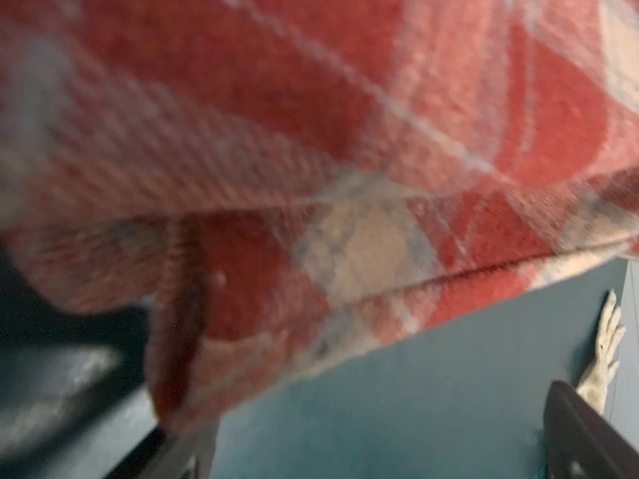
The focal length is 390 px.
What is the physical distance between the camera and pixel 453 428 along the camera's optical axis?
22.8 cm

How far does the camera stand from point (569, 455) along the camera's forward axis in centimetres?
8.2

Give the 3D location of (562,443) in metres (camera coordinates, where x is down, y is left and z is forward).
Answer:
(0.042, -0.054, 0.085)

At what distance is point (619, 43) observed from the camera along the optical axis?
10.3 centimetres

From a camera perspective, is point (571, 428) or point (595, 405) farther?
point (595, 405)

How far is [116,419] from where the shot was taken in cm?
11.1

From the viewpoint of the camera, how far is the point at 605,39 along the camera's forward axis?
0.323ft

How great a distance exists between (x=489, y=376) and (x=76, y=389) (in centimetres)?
22.2

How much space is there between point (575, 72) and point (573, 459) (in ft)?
0.277

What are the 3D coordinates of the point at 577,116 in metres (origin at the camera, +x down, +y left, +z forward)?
(-0.029, -0.067, 0.090)

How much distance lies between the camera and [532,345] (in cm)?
28.3

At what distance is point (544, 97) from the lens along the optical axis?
83 millimetres

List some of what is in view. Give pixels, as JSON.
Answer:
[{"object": "plaid skirt", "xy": [310, 58]}]

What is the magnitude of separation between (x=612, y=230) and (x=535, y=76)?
9.6 centimetres

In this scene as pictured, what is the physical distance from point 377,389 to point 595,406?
0.343 metres

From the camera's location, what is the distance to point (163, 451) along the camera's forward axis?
83 mm

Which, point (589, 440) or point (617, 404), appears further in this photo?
point (617, 404)

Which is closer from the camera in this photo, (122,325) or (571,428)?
(571,428)
